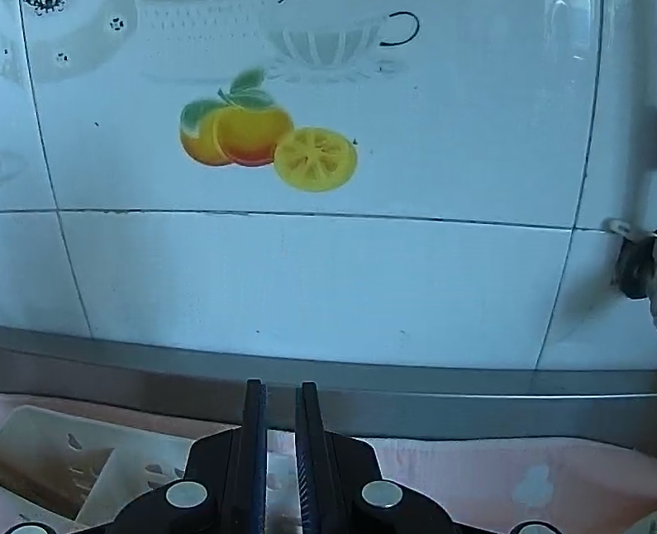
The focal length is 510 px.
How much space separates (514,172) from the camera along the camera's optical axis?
0.873ft

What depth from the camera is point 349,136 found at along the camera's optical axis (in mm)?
266

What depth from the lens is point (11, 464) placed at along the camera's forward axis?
23.3cm

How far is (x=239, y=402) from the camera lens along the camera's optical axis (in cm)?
33.9

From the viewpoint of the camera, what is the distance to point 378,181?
0.278 meters

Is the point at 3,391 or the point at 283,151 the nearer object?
the point at 283,151

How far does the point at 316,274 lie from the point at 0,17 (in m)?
0.259

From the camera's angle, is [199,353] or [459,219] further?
[199,353]

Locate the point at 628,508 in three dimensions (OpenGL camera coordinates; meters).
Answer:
(0.236, -0.182, -0.309)

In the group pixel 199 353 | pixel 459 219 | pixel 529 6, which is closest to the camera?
pixel 529 6

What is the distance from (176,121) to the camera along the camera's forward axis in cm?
26.9

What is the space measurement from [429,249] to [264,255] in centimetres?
9.9

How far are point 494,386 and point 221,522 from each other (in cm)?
28.6

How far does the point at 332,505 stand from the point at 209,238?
0.809ft

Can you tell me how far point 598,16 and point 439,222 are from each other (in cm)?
14.9

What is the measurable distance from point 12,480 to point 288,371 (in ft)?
0.629

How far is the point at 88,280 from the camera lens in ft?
1.092

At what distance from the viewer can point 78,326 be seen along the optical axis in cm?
35.6

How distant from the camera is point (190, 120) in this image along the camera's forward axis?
268 millimetres

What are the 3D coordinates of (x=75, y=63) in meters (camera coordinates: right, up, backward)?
(-0.145, 0.120, -0.253)

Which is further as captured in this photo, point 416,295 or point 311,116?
point 416,295

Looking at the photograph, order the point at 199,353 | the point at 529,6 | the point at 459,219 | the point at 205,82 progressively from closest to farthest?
the point at 529,6 < the point at 205,82 < the point at 459,219 < the point at 199,353

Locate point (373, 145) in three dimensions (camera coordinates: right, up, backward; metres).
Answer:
(0.025, 0.065, -0.267)
